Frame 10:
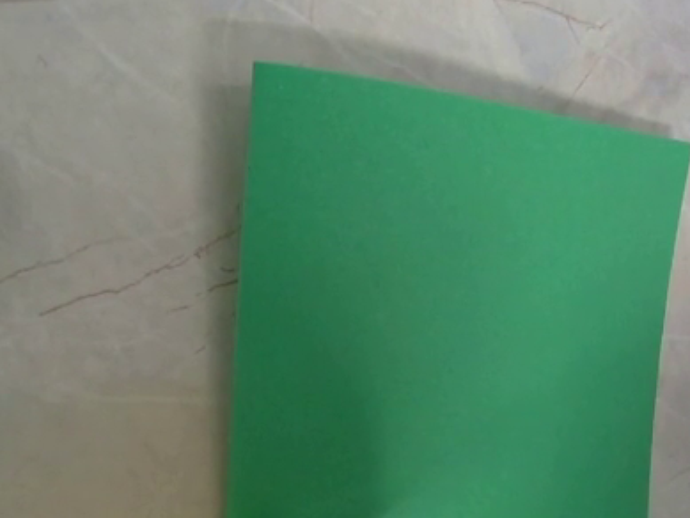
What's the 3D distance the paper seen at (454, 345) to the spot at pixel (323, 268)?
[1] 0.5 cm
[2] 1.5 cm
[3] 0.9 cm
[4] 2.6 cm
[4] 2.6 cm
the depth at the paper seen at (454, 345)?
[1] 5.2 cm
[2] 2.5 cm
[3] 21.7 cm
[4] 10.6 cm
[4] 10.6 cm
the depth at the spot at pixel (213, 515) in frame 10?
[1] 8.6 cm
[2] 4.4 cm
[1] 8.6 cm
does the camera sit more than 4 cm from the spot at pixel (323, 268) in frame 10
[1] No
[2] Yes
[2] Yes
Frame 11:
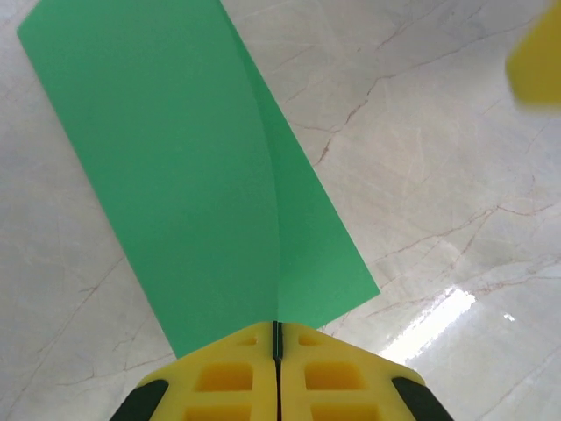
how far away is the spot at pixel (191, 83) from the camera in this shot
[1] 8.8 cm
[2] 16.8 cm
[2] 16.8 cm
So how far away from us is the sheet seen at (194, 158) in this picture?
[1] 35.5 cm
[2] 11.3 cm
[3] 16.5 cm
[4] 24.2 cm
[3] 16.5 cm
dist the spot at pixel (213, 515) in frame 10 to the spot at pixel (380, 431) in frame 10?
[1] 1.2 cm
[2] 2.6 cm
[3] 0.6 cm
[2] 2.6 cm
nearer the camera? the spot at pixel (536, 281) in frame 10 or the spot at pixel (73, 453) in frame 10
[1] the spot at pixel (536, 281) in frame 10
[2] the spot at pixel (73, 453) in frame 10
[2] the spot at pixel (73, 453) in frame 10
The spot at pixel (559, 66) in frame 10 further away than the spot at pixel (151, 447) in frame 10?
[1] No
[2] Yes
[2] Yes
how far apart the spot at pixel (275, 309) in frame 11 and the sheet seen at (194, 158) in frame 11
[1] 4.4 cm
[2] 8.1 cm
[2] 8.1 cm
